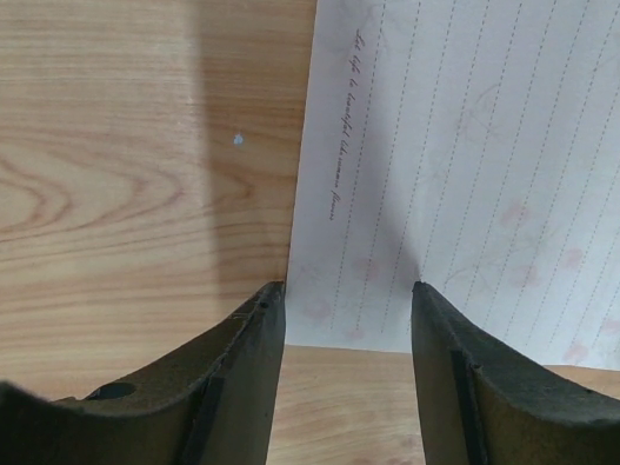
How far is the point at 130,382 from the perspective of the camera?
3.11 inches

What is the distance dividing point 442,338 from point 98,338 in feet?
0.359

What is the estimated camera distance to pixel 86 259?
14.7 centimetres

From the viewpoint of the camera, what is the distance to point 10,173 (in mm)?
135

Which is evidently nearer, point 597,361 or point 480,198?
point 480,198

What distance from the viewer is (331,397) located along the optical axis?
174 mm

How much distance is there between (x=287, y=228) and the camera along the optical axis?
0.143 metres

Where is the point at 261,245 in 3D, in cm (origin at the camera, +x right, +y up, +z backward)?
(-1.3, -0.4, -14.5)

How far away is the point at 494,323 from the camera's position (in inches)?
6.28

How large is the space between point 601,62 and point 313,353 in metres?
0.117

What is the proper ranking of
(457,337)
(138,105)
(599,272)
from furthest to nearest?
1. (599,272)
2. (138,105)
3. (457,337)

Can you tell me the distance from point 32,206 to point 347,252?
8.5cm

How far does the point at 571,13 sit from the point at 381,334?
0.341ft

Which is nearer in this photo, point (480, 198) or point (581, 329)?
point (480, 198)

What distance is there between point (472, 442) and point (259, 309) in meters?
0.059

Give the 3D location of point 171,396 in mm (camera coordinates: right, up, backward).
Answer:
(-19, -22, -71)

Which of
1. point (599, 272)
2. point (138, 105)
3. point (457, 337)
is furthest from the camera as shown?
point (599, 272)

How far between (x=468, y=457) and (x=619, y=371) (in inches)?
5.12

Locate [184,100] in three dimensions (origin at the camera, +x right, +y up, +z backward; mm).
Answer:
(-30, 32, -126)

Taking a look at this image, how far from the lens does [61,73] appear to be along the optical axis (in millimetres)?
123

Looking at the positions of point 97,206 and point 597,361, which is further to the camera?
point 597,361

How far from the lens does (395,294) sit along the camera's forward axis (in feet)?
0.505

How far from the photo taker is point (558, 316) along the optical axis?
15.9 centimetres
